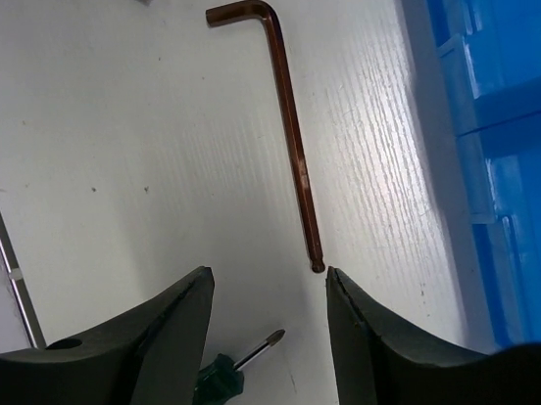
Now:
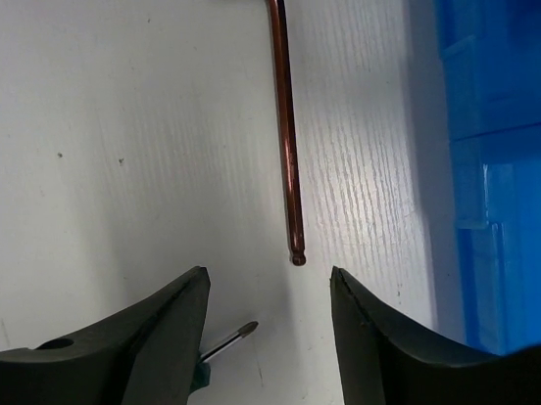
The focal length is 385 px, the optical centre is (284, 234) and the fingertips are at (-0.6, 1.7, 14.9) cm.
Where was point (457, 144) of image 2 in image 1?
[460, 140]
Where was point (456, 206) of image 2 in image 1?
[468, 202]
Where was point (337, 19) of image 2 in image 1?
[333, 31]
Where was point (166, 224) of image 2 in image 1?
[191, 242]
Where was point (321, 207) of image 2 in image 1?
[336, 215]
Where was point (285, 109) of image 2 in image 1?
[291, 124]
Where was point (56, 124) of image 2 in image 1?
[88, 163]
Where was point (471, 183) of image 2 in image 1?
[478, 178]
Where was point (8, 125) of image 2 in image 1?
[48, 168]
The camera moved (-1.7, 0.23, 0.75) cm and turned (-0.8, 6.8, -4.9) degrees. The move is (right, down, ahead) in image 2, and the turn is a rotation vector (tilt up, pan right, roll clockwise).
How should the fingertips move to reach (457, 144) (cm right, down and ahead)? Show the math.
Match in image 1: (460, 140)
Lens distortion: small
Without the rotation = (460, 140) rotated by (0.8, -6.8, 4.9) degrees = (415, 152)
Disparity in x = 415 - 457 = -42 px
Pixels from centre = 415 - 284 = 131 px
Depth = (focal length * move right - pixels from centre * move ahead) / disparity = (385 * (-1.7) - 131 * 0.75) / (-42) = (-654.5 - 98.25) / (-42) = -752.75 / (-42) = 17.9 cm
Right of the camera = (x - centre x) * depth / focal length = (457 - 284) * 17.9 / 385 = 8.0 cm
Down from the camera = (y - centre y) * depth / focal length = (144 - 234) * 17.9 / 385 = -4.2 cm
Offset = (right, down, depth) - fingertips = (8.0, -4.2, 17.9) - (-0.6, 1.7, 14.9) = (8.6, -5.9, 3.0) cm
Between the fingers? no
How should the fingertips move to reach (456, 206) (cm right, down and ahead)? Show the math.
Match in image 1: (468, 202)
Lens distortion: small
Without the rotation = (468, 202) rotated by (0.8, -6.8, 4.9) degrees = (417, 211)
Disparity in x = 417 - 456 = -39 px
Pixels from centre = 417 - 284 = 133 px
Depth = (focal length * move right - pixels from centre * move ahead) / disparity = (385 * (-1.7) - 133 * 0.75) / (-39) = (-654.5 - 99.75) / (-39) = -754.25 / (-39) = 19.3 cm
Right of the camera = (x - centre x) * depth / focal length = (456 - 284) * 19.3 / 385 = 8.6 cm
Down from the camera = (y - centre y) * depth / focal length = (206 - 234) * 19.3 / 385 = -1.4 cm
Offset = (right, down, depth) - fingertips = (8.6, -1.4, 19.3) - (-0.6, 1.7, 14.9) = (9.2, -3.1, 4.4) cm
Between the fingers? no
